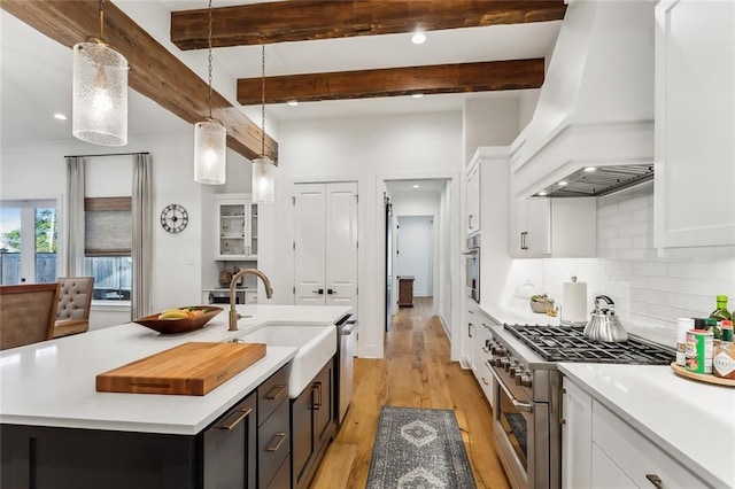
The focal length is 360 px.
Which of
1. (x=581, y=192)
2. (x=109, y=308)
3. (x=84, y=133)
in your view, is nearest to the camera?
(x=84, y=133)

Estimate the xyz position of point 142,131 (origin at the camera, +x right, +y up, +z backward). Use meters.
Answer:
(-3.16, 1.59, -5.00)

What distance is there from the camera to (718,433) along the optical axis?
0.91 meters

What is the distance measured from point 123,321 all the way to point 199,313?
4092 mm

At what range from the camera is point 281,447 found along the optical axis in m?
1.57

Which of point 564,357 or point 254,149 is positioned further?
point 254,149

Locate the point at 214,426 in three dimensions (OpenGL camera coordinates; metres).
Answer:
(-0.44, -0.52, -1.01)

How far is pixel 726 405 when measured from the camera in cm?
108

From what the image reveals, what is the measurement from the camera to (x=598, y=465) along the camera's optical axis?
4.11 feet

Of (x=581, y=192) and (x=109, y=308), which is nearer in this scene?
(x=581, y=192)

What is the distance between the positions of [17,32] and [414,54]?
3.24 meters

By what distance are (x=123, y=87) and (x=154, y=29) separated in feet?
5.15

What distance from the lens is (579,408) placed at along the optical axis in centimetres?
140

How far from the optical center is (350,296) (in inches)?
185

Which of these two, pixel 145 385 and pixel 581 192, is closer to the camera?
pixel 145 385

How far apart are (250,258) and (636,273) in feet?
16.1

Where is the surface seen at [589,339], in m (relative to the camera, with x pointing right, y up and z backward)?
(1.21, -0.52, -1.93)

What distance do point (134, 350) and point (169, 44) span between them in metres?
2.36

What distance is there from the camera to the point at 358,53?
11.0 ft

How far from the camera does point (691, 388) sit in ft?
4.02

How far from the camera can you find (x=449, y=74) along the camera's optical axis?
139 inches

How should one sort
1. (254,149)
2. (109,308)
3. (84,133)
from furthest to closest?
1. (109,308)
2. (254,149)
3. (84,133)

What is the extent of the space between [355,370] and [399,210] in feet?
18.9
